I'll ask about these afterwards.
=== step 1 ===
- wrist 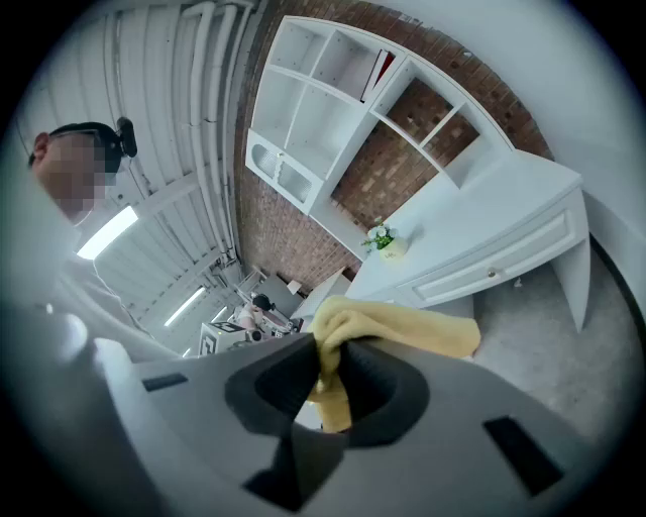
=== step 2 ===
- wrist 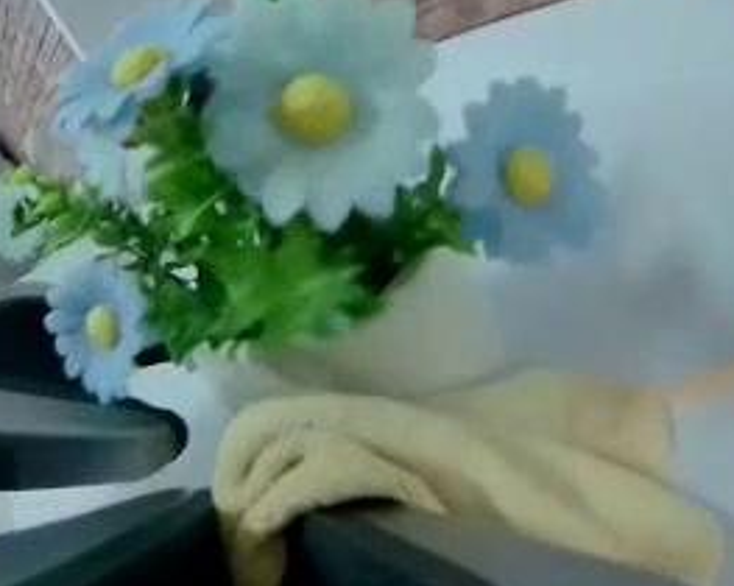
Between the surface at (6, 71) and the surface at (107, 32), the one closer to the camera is the surface at (107, 32).
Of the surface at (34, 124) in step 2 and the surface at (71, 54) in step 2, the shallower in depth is the surface at (71, 54) in step 2.
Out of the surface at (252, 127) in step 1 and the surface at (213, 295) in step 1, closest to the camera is the surface at (252, 127) in step 1.
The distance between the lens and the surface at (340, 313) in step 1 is 10.4 centimetres.
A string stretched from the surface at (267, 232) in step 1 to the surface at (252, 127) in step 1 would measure 151.7 centimetres.
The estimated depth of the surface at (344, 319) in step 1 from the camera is 10.1 centimetres.
